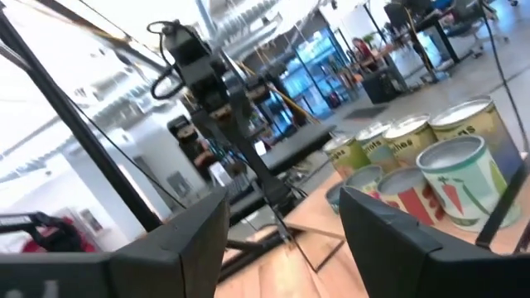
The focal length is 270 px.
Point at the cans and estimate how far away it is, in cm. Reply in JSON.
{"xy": [431, 179], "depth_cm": 29.2}
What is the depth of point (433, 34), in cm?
475.2
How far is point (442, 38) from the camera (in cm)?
463.5
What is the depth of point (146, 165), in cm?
542.0
